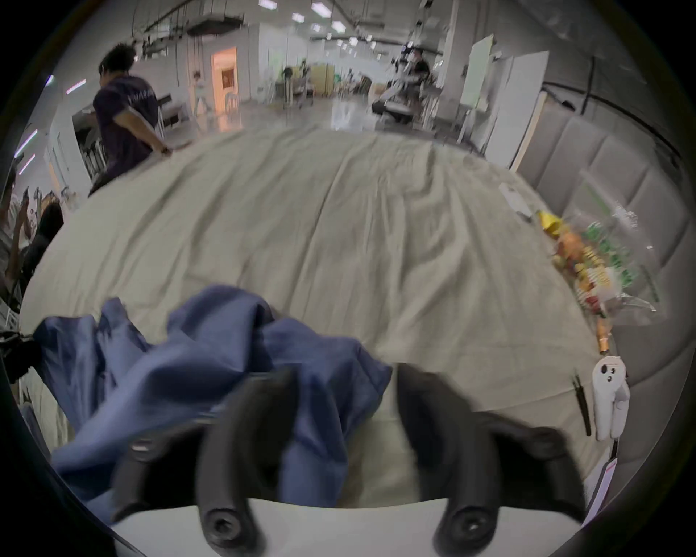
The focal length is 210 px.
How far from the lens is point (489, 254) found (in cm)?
25.6

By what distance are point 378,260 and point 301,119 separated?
374.4 centimetres

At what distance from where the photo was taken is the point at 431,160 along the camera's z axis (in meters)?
0.466

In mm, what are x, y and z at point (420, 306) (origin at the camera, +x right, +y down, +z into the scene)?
(73, 29, 198)

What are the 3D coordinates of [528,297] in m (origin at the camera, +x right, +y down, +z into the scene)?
(0.253, 0.026, 0.216)

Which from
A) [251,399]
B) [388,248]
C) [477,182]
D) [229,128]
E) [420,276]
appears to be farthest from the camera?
[229,128]

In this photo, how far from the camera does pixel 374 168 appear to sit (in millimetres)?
385

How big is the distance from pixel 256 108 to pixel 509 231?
588.1 centimetres

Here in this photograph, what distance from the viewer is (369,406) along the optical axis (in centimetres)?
13.0

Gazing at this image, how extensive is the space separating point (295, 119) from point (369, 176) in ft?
11.720

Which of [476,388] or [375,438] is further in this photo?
[476,388]

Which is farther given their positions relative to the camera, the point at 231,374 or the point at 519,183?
the point at 519,183

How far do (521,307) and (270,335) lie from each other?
0.293m

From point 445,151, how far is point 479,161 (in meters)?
0.140

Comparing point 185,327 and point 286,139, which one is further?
point 286,139

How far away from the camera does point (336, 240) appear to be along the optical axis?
244mm

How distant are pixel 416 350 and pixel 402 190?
27.8cm

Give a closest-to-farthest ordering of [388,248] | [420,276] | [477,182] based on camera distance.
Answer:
[420,276] → [388,248] → [477,182]

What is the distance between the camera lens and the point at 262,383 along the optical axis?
0.079 meters

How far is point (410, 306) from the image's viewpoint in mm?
198

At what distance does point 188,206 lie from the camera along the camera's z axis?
0.275m

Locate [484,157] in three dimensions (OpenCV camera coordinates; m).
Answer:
(1.953, -1.732, 2.193)

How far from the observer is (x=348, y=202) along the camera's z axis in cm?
29.6
